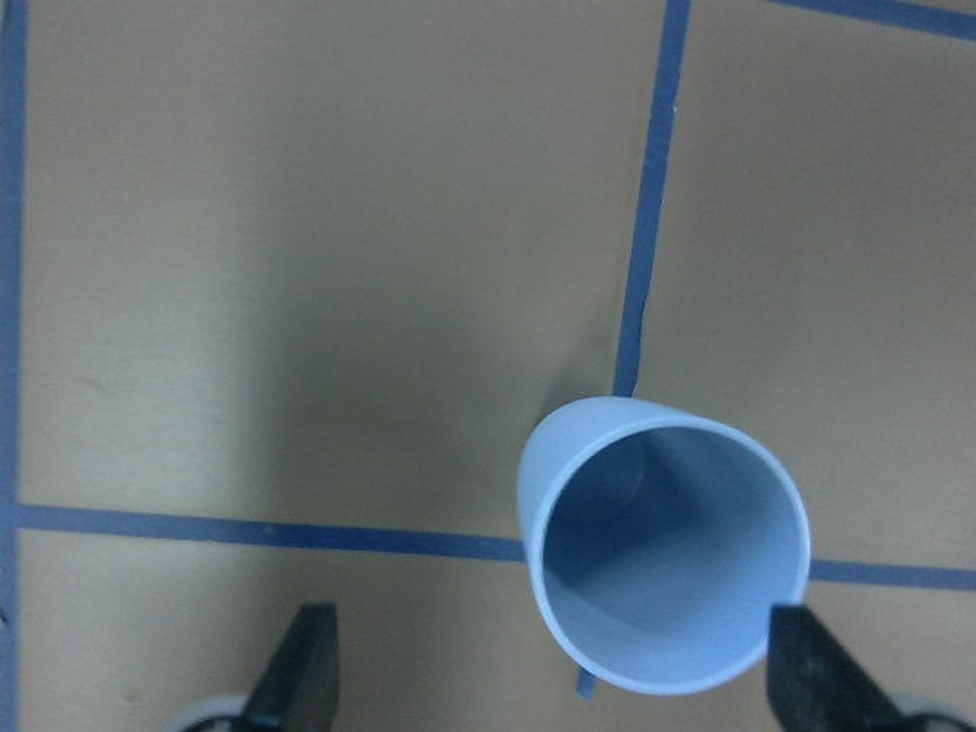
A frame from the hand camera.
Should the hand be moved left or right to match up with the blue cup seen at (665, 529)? right
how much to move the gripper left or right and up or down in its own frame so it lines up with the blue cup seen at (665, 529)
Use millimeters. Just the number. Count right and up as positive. (57, -22)
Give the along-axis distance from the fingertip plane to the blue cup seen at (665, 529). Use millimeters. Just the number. 124
